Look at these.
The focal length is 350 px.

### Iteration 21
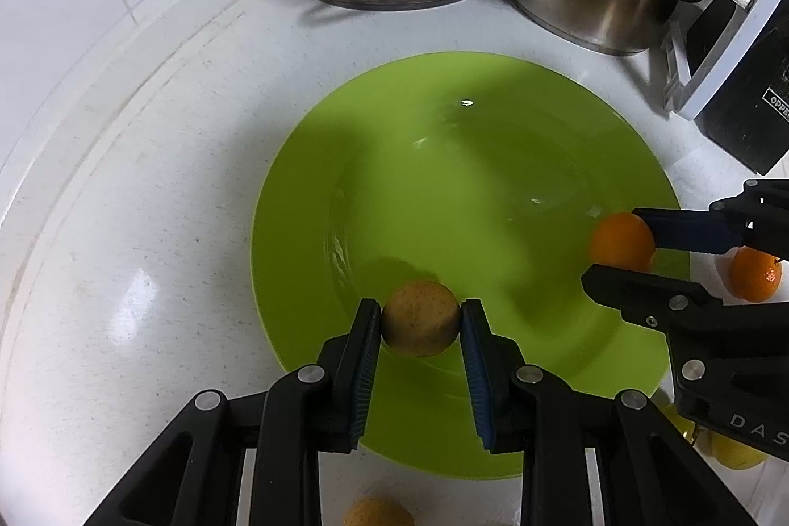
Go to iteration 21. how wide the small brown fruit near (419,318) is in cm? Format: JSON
{"result_cm": 2.6}

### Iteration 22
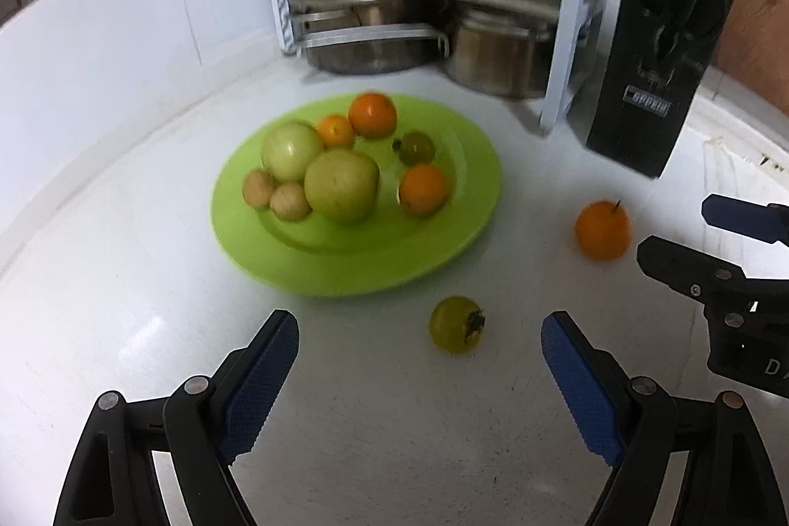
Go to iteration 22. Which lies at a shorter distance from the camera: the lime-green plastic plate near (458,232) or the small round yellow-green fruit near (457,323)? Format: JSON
{"result": "small round yellow-green fruit"}
